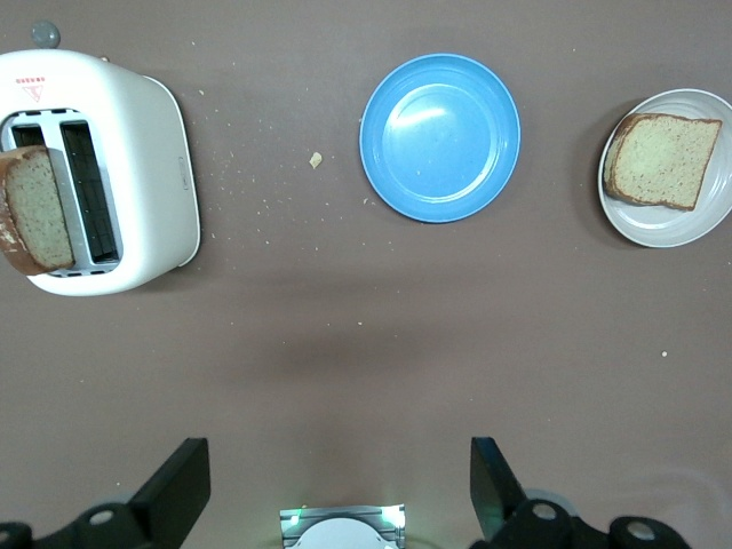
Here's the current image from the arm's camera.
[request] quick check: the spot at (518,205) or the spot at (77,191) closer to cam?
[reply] the spot at (77,191)
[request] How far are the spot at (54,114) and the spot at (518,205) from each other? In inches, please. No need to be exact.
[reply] 20 inches
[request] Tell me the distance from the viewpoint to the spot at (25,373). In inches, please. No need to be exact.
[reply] 24 inches
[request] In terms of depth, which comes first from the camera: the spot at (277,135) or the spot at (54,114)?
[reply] the spot at (54,114)
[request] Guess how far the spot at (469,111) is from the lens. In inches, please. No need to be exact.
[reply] 22 inches
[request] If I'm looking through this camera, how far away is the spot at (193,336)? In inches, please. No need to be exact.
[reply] 24 inches
